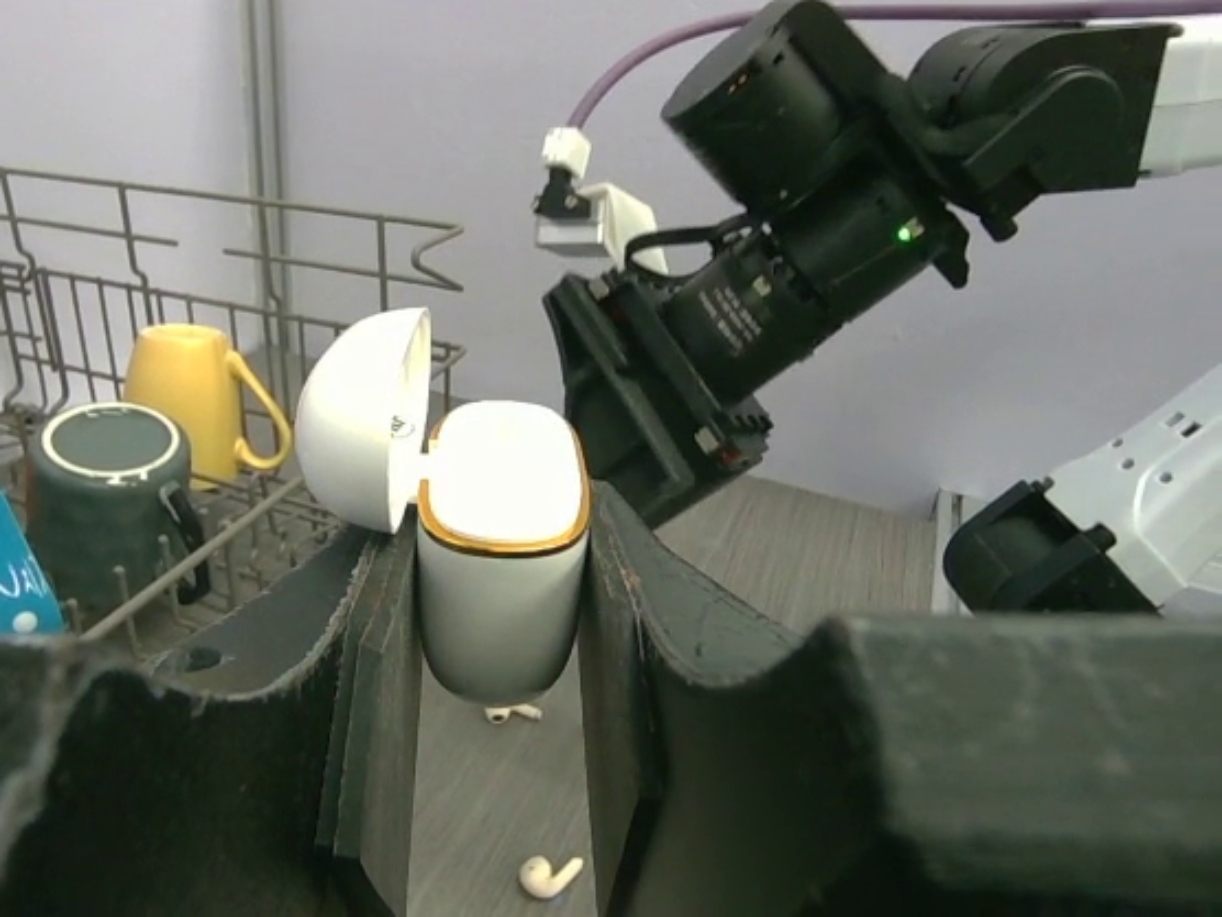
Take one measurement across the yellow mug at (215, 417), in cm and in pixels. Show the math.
Actual size ~ 12.2 cm
Edges: (144, 330), (258, 469)
Size in the image = sqrt((258 - 144)**2 + (469 - 330)**2) = 180 px
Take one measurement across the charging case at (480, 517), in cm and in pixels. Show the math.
Actual size ~ 5.3 cm
Edges: (351, 326), (570, 651)
Size in the image = sqrt((570 - 351)**2 + (651 - 326)**2) = 392 px
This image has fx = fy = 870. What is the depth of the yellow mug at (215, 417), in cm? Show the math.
Depth = focal length * actual size / size in the image = 870 * 12.2 / 180 = 59.0 cm
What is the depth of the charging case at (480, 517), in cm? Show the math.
Depth = focal length * actual size / size in the image = 870 * 5.3 / 392 = 11.8 cm
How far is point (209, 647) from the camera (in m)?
0.076
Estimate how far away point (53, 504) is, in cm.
45.4
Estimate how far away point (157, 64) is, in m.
0.796
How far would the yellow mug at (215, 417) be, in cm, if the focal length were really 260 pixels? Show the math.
Depth = focal length * actual size / size in the image = 260 * 12.2 / 180 = 17.6 cm
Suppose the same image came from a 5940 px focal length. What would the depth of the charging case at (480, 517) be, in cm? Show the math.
Depth = focal length * actual size / size in the image = 5940 * 5.3 / 392 = 80.3 cm
